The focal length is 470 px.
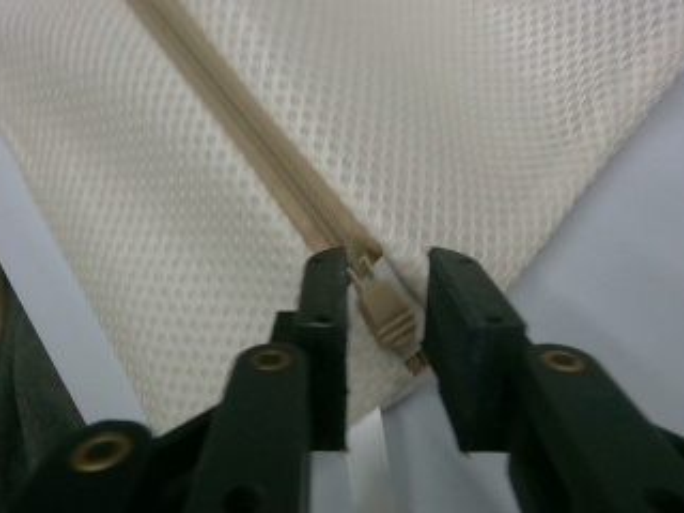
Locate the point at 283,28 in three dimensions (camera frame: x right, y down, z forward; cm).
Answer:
(-1.4, -5.5, 11.1)

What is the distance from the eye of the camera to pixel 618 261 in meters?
0.131

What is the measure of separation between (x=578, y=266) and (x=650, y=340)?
0.026m

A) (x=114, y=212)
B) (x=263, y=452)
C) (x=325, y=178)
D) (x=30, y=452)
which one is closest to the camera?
(x=263, y=452)

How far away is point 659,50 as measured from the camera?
135mm

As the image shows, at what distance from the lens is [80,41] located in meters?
0.129

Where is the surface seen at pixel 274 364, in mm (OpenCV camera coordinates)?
(-9, 15, 65)

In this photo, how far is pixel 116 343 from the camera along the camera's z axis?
0.115 metres

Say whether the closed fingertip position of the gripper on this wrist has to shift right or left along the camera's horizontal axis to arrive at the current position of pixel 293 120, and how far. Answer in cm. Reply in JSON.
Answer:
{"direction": "left", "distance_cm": 2.1}

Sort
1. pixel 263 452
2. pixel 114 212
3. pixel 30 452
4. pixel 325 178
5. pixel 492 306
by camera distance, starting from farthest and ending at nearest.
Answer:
pixel 30 452 → pixel 114 212 → pixel 325 178 → pixel 492 306 → pixel 263 452

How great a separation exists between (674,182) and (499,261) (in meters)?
0.075

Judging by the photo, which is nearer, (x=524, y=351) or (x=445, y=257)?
(x=524, y=351)

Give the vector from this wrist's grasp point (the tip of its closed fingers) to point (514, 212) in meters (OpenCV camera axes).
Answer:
(0.032, -0.017, 0.002)

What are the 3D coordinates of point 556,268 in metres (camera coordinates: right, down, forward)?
(0.061, 0.003, 0.132)

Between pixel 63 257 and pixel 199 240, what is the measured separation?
49 millimetres

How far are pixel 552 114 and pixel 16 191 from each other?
0.166m

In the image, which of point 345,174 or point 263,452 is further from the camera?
point 345,174

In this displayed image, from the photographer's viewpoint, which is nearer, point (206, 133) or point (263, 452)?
point (263, 452)

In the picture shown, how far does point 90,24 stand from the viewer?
0.137 metres

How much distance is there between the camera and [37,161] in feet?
0.454

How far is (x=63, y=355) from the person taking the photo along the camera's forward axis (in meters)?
0.128

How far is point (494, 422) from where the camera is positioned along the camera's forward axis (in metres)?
0.069

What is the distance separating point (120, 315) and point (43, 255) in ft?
0.121

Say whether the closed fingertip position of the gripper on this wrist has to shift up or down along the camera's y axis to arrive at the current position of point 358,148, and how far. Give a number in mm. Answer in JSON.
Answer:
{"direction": "up", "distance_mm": 30}

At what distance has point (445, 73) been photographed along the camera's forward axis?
0.136m

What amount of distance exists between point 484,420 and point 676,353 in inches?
3.30

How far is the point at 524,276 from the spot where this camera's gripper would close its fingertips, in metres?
0.043
